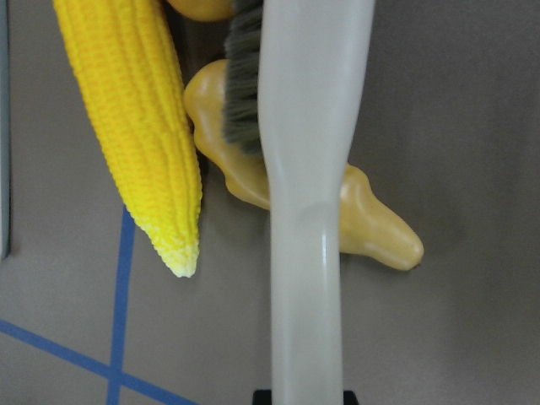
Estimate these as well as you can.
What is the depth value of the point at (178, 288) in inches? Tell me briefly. 9.2 inches.
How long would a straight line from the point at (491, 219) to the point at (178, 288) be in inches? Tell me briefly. roughly 6.7 inches
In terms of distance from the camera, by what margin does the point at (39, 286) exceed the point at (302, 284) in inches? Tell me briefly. Roughly 6.4 inches farther from the camera.
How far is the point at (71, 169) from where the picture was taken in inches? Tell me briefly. Somewhere near 9.7 inches.
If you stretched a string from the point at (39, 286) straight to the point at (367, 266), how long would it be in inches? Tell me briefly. About 8.9 inches, straight-line.
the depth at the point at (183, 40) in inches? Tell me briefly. It's 8.3 inches away.
